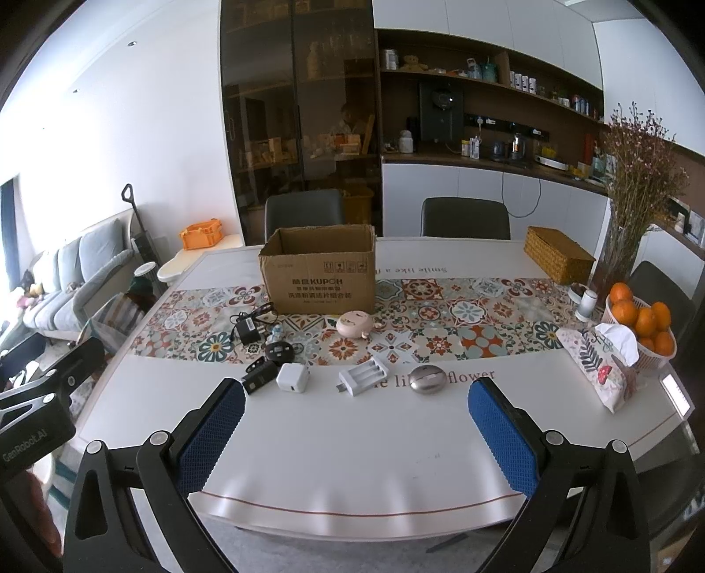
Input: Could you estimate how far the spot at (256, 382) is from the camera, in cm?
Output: Its depth is about 42.9cm.
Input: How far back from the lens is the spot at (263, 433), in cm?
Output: It's about 36.4cm away.
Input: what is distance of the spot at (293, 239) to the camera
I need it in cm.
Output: Roughly 64.1cm.
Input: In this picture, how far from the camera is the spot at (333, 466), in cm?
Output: I'd say 32.2cm.
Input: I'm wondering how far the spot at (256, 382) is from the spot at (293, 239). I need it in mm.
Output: ~361mm
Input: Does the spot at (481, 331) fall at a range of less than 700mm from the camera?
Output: Yes
